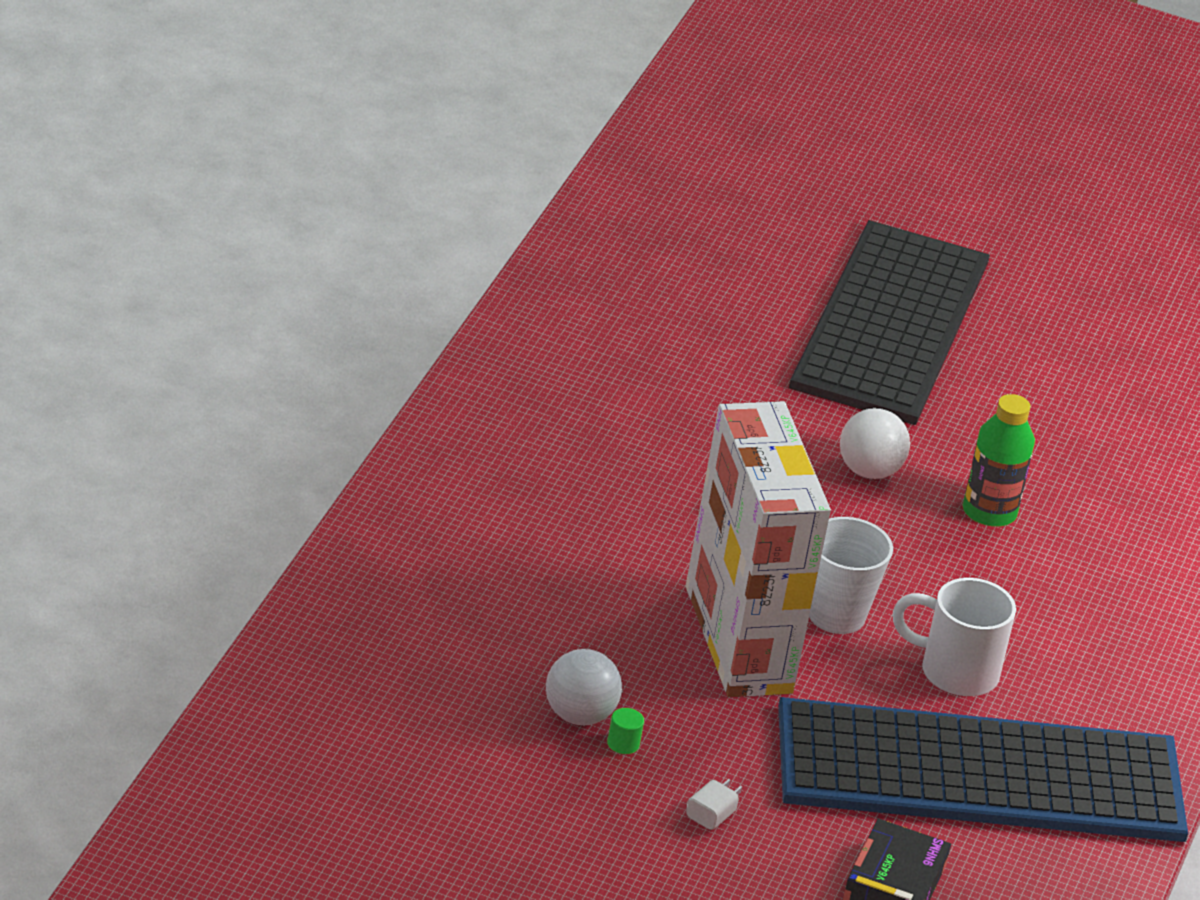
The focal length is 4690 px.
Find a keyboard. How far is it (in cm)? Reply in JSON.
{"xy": [980, 769], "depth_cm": 413.2}
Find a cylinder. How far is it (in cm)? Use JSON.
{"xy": [625, 731], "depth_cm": 409.5}
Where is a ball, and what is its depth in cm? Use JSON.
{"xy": [874, 443], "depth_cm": 442.7}
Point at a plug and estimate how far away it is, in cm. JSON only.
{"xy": [713, 804], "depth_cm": 404.1}
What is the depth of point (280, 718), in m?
4.09
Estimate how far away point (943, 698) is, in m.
4.23
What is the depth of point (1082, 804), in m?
4.11
